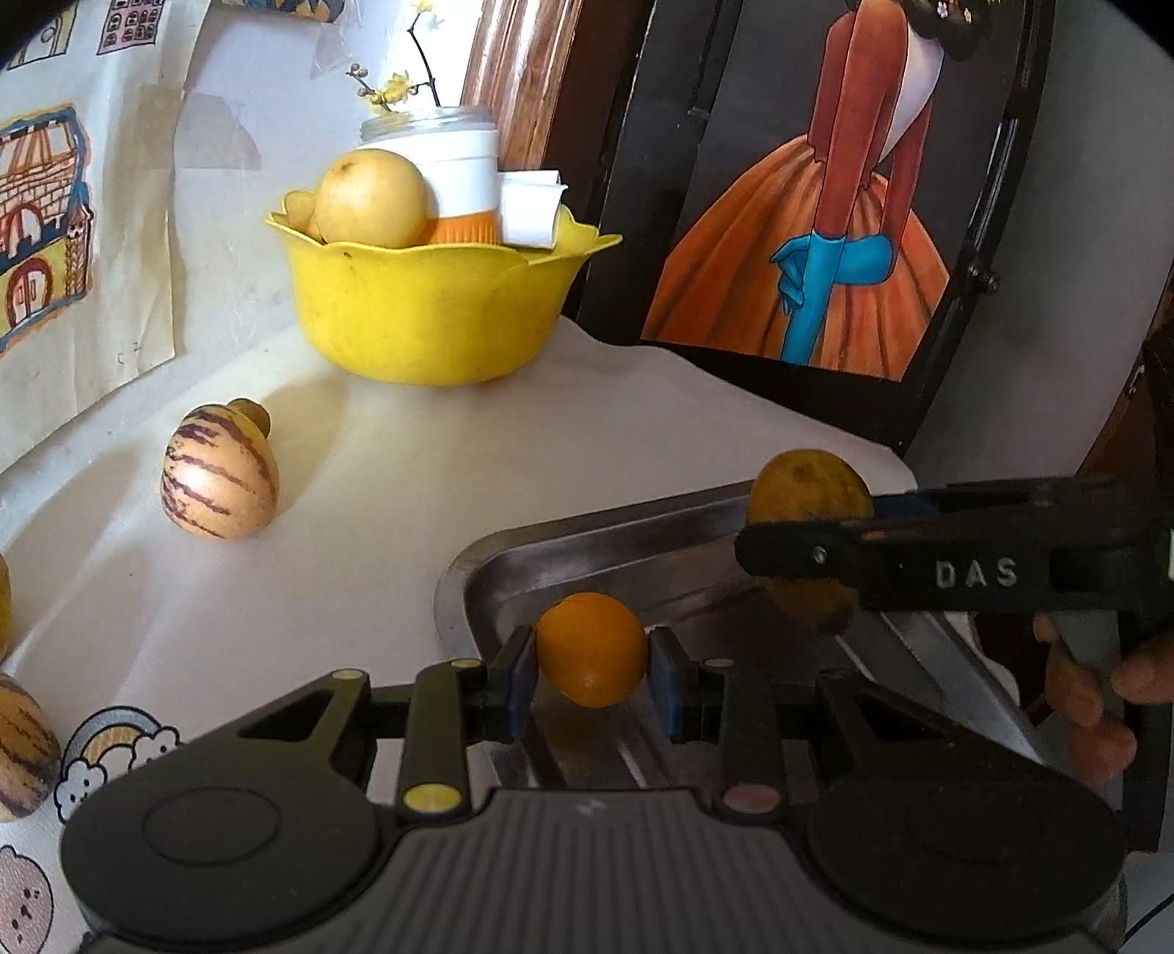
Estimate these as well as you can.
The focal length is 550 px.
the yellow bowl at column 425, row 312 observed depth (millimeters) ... 250
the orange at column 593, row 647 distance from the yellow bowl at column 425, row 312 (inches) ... 7.6
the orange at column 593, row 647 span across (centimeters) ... 3.2
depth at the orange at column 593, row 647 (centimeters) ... 13.9
